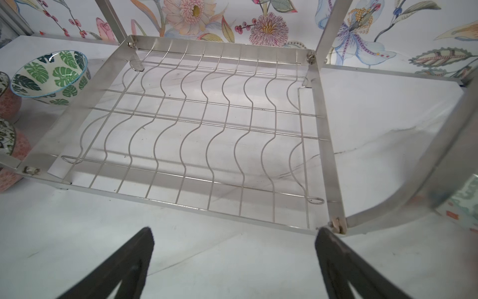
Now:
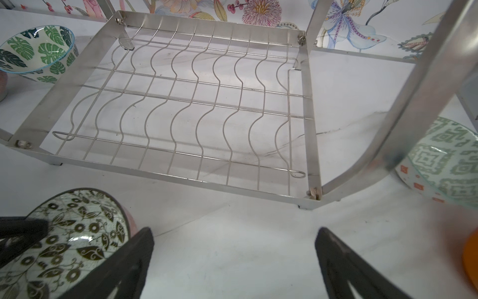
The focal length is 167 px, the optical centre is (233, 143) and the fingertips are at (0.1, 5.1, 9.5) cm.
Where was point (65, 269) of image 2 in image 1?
out of view
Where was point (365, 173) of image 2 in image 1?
[403, 209]
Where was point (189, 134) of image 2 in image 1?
[198, 156]
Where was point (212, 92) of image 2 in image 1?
[222, 112]
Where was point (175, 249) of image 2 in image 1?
[183, 284]
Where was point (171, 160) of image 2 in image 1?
[181, 184]
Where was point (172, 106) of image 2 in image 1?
[182, 128]
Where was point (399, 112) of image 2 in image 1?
[446, 147]
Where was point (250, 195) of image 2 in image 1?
[265, 226]
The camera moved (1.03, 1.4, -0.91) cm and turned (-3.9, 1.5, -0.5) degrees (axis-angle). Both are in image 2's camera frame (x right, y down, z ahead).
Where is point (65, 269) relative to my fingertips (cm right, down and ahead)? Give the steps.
Same point in image 1: out of view, so can't triangulate
Depth by eye ≈ 15.1 cm
Right of the camera ≈ -15.2 cm
Down from the camera ≈ 10.6 cm
From the fingertips = (right, down, depth) - fingertips = (-15.2, 10.6, 15.1) - (0.1, 5.1, 9.5) = (-15.3, 5.5, 5.6) cm
Between the fingers? no
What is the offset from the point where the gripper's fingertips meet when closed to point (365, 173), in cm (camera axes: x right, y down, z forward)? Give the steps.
Same point in image 1: (403, 209)
Lens distortion: small
Corrected for the turn = (403, 209) rotated by (3.9, -1.5, 0.5) degrees = (390, 196)
Shift in x = 390 - 365 = 25 px
Pixels from centre = 390 - 233 = 157 px
Depth = (focal length × move right - pixels from centre × move ahead) / shift = (167 × 1.03 - 157 × (-0.91)) / 25 = (172.01 - (-142.87)) / 25 = 314.88 / 25 = 12.6 cm
Right of the camera ≈ 10.0 cm
Down from the camera ≈ 2.1 cm
From the fingertips = (right, down, depth) - fingertips = (10.0, 2.1, 12.6) - (0.1, 5.1, 9.5) = (9.9, -3.0, 3.1) cm
Between the fingers? no
